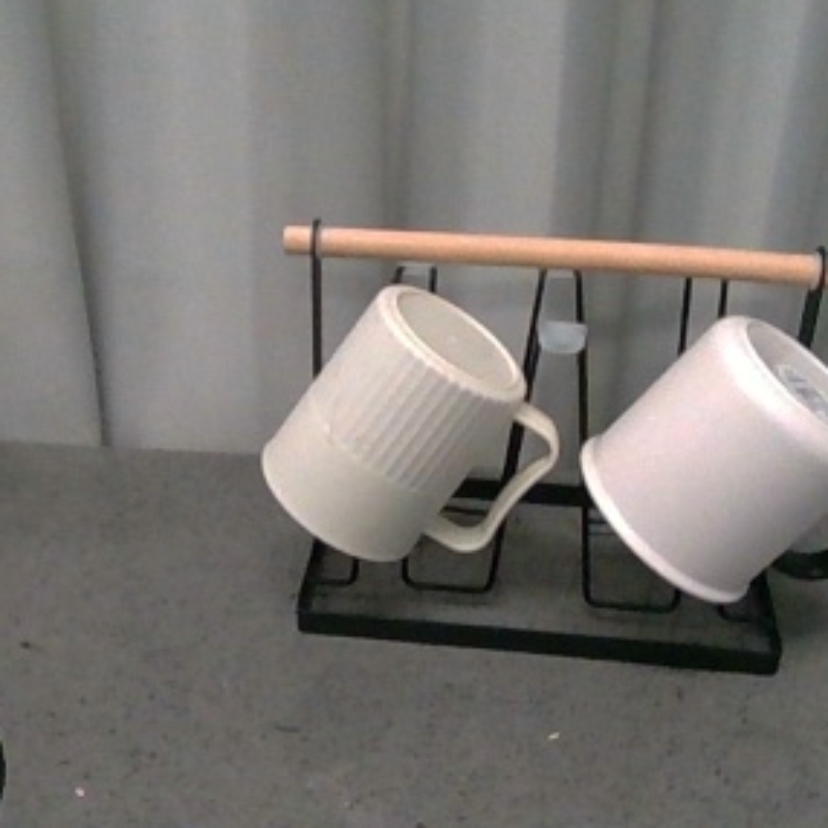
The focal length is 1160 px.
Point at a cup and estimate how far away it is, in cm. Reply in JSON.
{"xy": [418, 400], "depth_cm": 46.3}
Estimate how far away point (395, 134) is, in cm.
61.1
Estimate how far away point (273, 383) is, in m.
0.66
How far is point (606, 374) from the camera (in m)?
0.56
